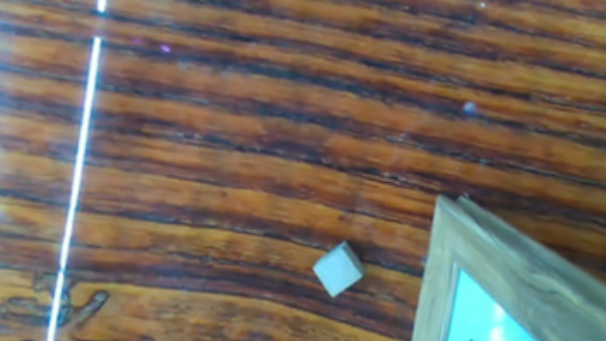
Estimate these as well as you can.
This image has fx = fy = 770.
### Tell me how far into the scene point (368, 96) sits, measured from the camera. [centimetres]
40.2 centimetres

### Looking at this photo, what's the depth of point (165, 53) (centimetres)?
41.9 centimetres

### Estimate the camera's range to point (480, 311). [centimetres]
28.0 centimetres

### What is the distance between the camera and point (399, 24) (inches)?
15.6 inches

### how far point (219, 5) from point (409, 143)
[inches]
4.8 inches

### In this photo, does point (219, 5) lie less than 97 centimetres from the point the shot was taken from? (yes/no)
yes

